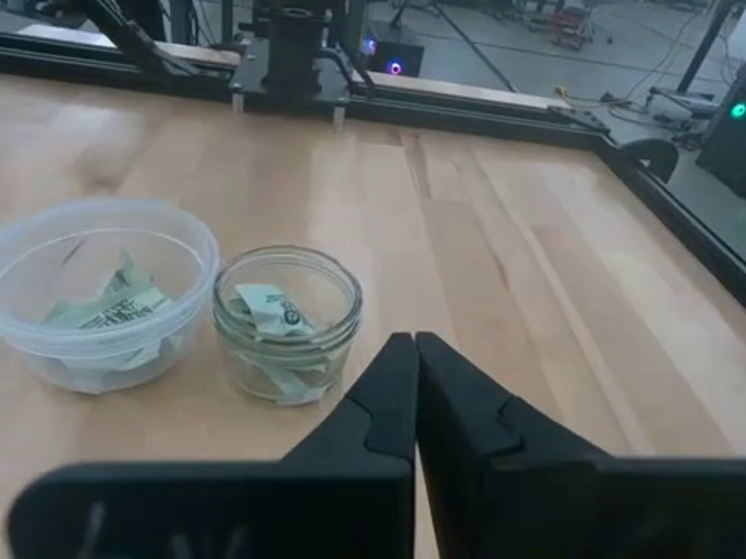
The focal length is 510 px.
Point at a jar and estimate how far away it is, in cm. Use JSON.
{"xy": [284, 366], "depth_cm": 23.2}
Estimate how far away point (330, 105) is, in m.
0.538
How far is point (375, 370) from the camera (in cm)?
8.4
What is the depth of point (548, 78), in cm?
352.9
